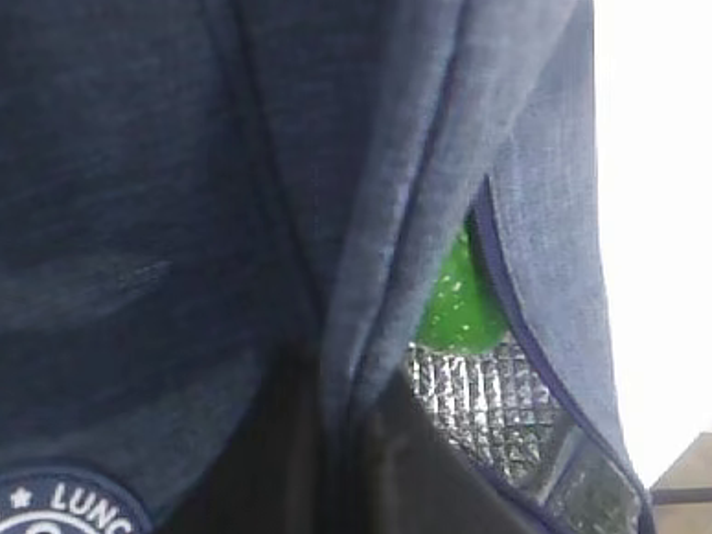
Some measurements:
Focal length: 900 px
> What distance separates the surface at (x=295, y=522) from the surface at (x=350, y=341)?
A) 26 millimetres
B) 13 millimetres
A)
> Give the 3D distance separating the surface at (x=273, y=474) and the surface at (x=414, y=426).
17 millimetres.
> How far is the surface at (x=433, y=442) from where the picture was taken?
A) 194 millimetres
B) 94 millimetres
B)
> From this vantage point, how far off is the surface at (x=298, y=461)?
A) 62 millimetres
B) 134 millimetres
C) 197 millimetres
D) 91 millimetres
D)
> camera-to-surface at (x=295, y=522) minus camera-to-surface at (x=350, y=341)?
-22 millimetres.
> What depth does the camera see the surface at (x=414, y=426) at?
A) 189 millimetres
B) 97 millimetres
B)
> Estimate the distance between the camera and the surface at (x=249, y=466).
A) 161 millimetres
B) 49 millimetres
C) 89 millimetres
C)
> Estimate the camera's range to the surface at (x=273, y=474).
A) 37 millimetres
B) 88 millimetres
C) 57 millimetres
B)
